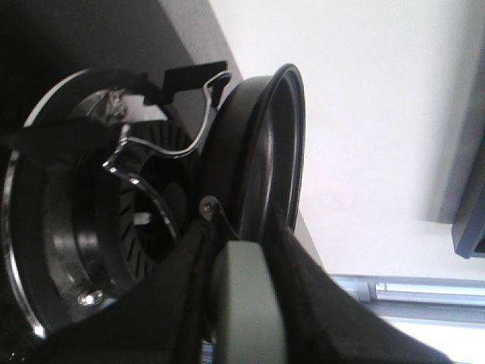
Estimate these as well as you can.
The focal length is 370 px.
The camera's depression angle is 21°.
